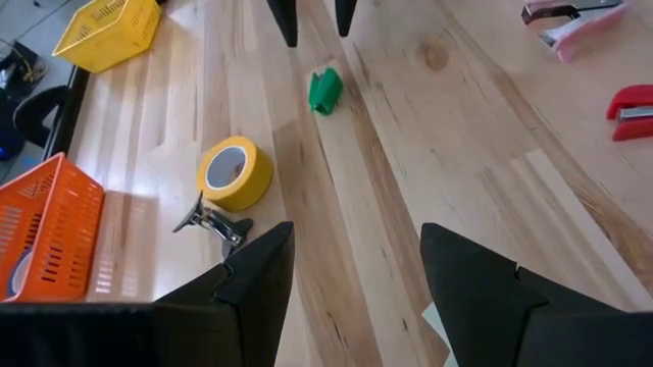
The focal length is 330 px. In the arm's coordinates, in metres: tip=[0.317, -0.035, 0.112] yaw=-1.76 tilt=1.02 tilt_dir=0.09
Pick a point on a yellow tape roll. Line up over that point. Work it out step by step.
Yellow tape roll: at (236, 173)
Going straight down, the gripper lands at: (424, 316)
Gap right in the image ≈ -0.127 m
Gap up in the image ≈ 0.117 m
Image right, in the arm's axes = (cos(yaw), sin(yaw)) = (cos(-1.76), sin(-1.76)) = (-0.188, -0.982)
Image up, in the arm's axes = (-sin(yaw), cos(yaw)) = (0.982, -0.188)
Move = gap right × image right + gap up × image up = -0.127 × (-0.188, -0.982) + 0.117 × (0.982, -0.188) = (0.139, 0.103) m
New position = tip + move = (0.317, -0.035) + (0.139, 0.103) = (0.456, 0.068) m
Distance to move = √(0.139² + 0.103²) = 0.173 m
Lined up before the move (within 0.02 m)? 0.173 ≥ 0.02, so no
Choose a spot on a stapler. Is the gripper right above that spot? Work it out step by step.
Stapler: at (324, 90)
Going straight down, the gripper lands at: (424, 316)
Gap right in the image ≈ -0.047 m
Gap up in the image ≈ 0.181 m
Image right, in the arm's axes = (cos(yaw), sin(yaw)) = (cos(-1.76), sin(-1.76)) = (-0.188, -0.982)
Image up, in the arm's axes = (-sin(yaw), cos(yaw)) = (0.982, -0.188)
Move = gap right × image right + gap up × image up = -0.047 × (-0.188, -0.982) + 0.181 × (0.982, -0.188) = (0.187, 0.012) m
New position = tip + move = (0.317, -0.035) + (0.187, 0.012) = (0.504, -0.023) m
Distance to move = √(0.187² + 0.012²) = 0.187 m
Lined up (within 0.02 m)? 0.187 ≥ 0.02, so no
